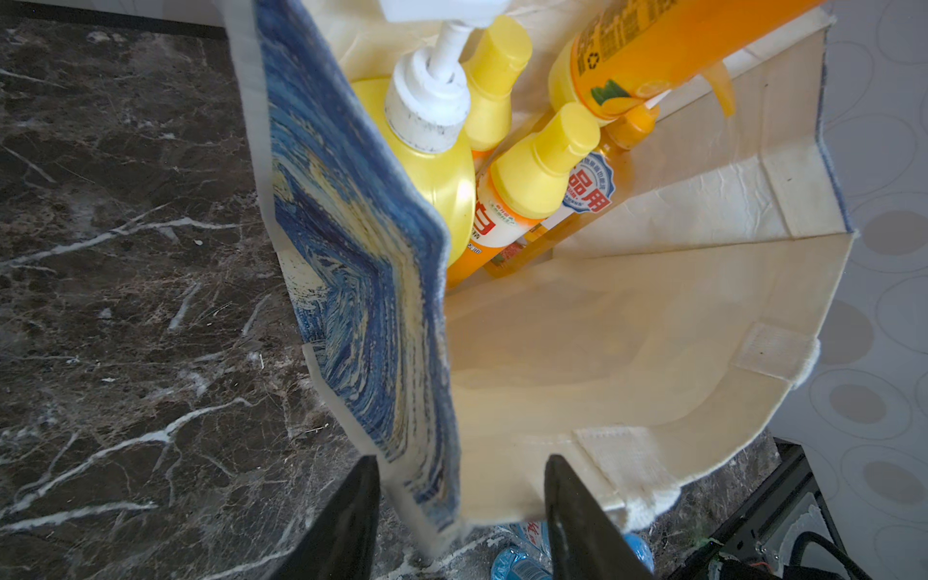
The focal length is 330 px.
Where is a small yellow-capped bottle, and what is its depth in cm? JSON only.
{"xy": [523, 182], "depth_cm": 19.5}
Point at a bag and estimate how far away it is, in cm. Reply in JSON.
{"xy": [720, 284], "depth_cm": 26.0}
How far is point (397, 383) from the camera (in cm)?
12.3
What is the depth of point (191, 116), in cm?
32.5
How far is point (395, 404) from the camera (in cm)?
12.3
